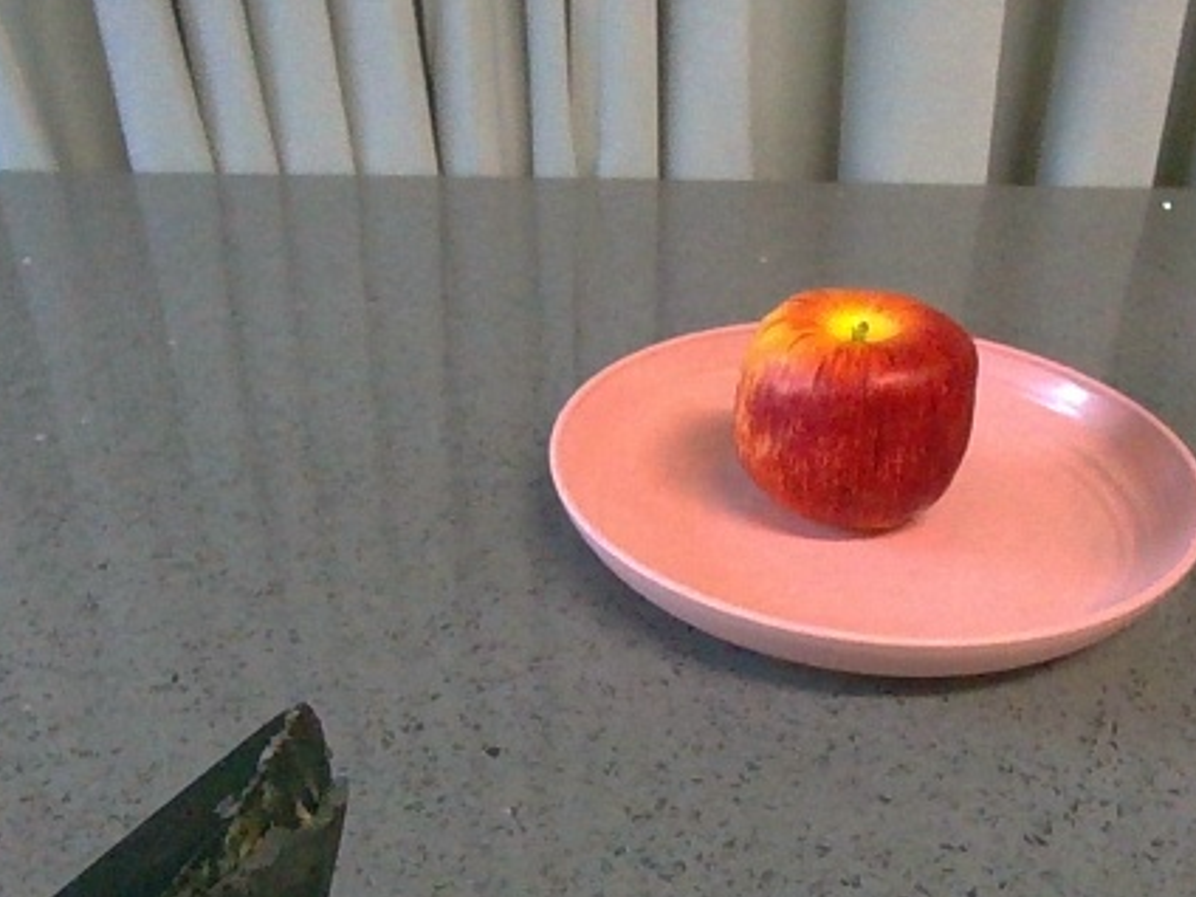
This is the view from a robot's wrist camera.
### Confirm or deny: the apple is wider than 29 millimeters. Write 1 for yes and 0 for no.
1

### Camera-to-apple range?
Approx. 307 millimeters.

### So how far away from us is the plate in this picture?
Approx. 349 millimeters.

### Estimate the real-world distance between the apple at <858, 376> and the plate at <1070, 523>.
Approx. 93 millimeters.

